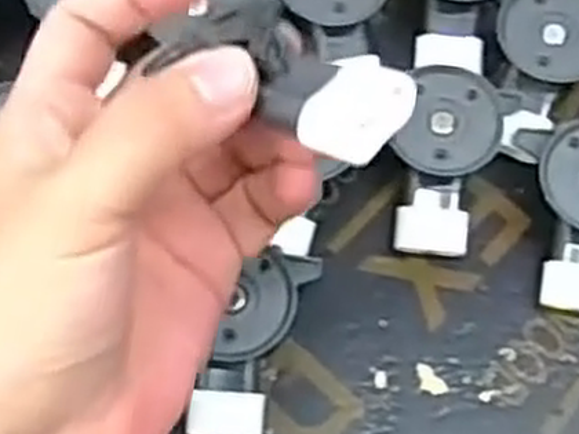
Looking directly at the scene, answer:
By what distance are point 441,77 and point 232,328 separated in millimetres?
121

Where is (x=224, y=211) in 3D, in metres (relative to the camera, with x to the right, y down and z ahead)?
(-0.019, -0.002, 0.294)

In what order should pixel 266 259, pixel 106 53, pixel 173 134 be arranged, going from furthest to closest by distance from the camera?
pixel 266 259, pixel 106 53, pixel 173 134

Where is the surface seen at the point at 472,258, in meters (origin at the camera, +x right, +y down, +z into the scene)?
(0.068, 0.015, 0.387)

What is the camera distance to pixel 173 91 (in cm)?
23.9

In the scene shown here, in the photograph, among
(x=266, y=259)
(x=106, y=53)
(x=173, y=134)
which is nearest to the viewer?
(x=173, y=134)

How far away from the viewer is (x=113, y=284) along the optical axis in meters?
0.24

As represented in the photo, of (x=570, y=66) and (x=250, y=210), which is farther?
(x=570, y=66)

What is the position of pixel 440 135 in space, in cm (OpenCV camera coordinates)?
(5.5, -3.0, 37.8)

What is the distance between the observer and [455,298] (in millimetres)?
384

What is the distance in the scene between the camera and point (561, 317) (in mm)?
381

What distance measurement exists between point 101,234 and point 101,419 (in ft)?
0.16

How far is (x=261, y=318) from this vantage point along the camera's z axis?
35.2 cm

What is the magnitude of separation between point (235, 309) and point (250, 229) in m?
0.06

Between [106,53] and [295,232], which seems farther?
[295,232]

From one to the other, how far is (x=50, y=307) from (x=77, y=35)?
0.294 ft

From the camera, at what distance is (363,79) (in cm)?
24.2

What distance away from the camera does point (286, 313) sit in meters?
0.35

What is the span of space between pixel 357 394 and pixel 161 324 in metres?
0.12

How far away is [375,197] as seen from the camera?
395 mm

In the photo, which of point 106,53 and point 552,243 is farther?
point 552,243

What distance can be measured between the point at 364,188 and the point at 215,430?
0.353 ft

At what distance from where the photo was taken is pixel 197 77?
0.792ft
